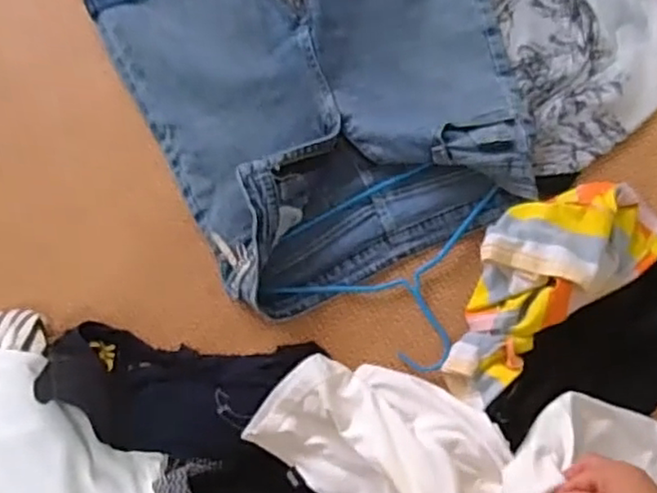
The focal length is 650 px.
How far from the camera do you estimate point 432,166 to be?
29.00 inches

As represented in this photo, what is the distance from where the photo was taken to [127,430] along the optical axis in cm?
74.8

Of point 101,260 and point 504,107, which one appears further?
point 101,260

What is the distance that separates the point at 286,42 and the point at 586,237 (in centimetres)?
39.9

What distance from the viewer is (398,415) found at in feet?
2.214

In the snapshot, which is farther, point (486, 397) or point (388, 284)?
point (388, 284)

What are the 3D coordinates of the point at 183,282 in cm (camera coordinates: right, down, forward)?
(-16.5, 4.7, 79.8)

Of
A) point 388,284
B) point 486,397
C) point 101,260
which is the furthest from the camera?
point 101,260

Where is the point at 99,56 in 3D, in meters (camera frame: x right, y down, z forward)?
(-0.264, -0.218, 0.853)

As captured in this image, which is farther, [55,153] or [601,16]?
[55,153]

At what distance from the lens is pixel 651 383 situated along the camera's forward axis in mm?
656

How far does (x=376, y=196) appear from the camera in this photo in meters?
0.752

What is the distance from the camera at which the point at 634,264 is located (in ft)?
2.181

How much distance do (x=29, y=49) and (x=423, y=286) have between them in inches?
22.14

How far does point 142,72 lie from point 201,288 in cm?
25.9

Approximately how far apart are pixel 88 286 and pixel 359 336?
1.105 ft

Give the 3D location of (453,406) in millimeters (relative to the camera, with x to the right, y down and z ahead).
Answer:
(136, 173, 674)

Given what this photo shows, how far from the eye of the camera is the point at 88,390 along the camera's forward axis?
2.473ft

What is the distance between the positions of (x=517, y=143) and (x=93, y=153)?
1.655 ft

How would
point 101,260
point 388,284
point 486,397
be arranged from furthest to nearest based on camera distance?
point 101,260, point 388,284, point 486,397

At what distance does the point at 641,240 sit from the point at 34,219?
2.345ft

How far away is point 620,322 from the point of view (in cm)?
66.8

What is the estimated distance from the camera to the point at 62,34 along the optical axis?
0.872 metres
